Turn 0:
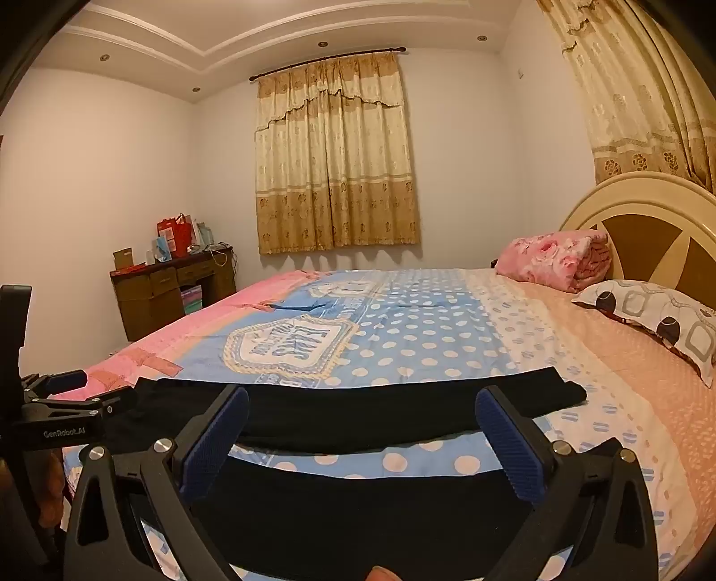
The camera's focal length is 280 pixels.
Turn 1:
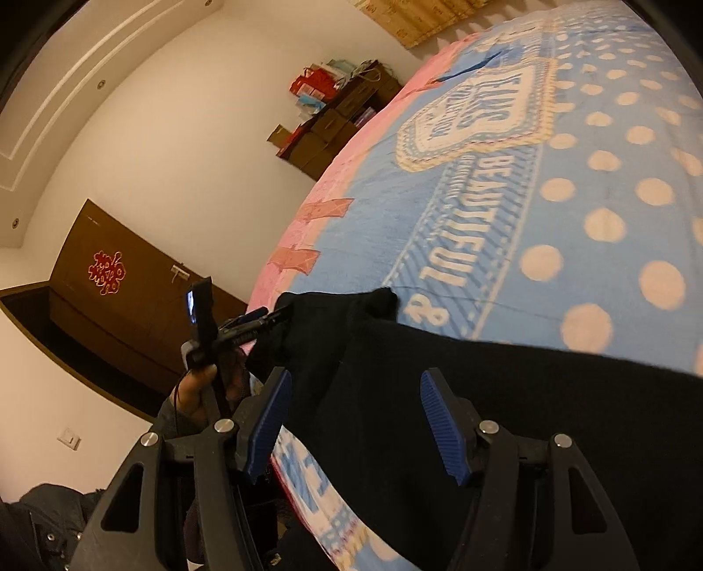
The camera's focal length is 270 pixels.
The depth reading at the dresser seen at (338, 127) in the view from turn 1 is 1.67 meters.
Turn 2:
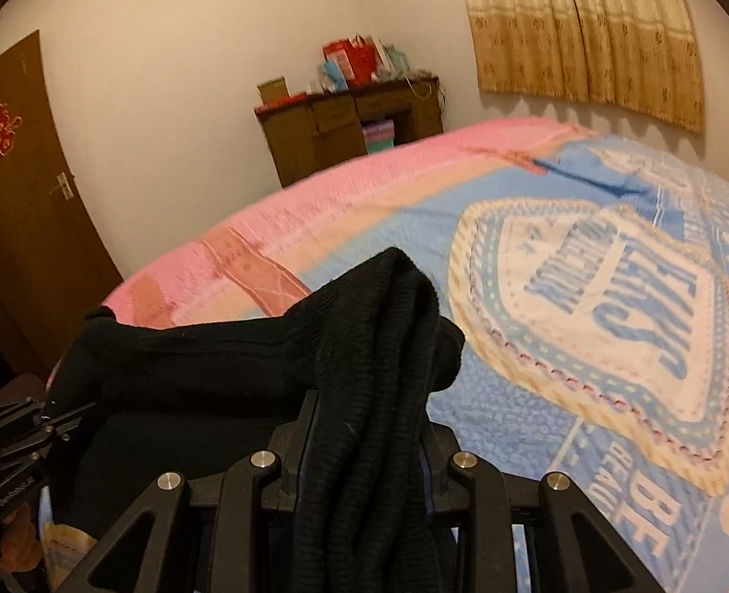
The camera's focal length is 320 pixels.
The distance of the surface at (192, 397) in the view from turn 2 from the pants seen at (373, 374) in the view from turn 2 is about 0.10 meters.
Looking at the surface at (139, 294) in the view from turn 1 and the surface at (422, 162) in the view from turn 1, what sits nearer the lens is the surface at (422, 162) in the view from turn 1.
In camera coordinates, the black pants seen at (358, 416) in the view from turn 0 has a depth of 0.39 meters.
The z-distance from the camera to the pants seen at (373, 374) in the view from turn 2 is 0.09 meters.
